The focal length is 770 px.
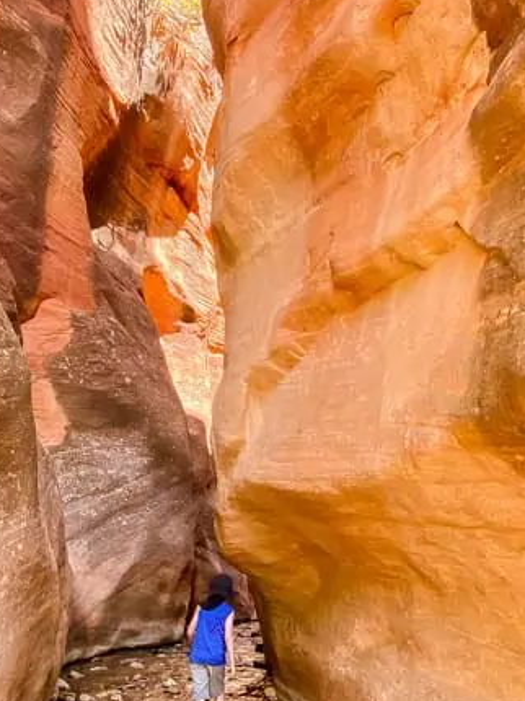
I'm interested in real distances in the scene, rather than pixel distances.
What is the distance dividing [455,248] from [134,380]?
5.99 metres

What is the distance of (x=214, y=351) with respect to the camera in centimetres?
1597

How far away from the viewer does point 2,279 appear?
808 cm

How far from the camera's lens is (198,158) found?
14295mm

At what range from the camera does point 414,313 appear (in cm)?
428

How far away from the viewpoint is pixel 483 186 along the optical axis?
149 inches

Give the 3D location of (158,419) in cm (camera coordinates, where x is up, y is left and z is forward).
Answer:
(-89, 132, 959)

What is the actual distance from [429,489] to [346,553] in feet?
4.54

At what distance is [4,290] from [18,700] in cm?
460

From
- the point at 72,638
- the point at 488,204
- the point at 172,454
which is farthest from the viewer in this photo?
the point at 172,454

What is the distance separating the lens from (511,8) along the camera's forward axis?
3817 millimetres

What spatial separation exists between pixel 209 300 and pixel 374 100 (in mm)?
10918

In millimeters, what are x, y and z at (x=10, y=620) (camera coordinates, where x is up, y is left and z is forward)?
(-1713, 1597, 4649)

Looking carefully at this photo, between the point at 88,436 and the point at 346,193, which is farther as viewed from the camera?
the point at 88,436

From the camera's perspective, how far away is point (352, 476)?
14.9 feet

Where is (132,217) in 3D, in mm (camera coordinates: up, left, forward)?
(2124, 2139, 12557)

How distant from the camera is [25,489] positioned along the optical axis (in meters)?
5.08

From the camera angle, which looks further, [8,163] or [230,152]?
[8,163]

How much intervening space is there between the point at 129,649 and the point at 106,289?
4.49 m

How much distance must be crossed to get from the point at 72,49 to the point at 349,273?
620 cm

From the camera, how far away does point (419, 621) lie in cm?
459

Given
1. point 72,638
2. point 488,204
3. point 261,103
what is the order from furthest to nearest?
point 72,638 → point 261,103 → point 488,204

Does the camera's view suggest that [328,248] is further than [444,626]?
Yes
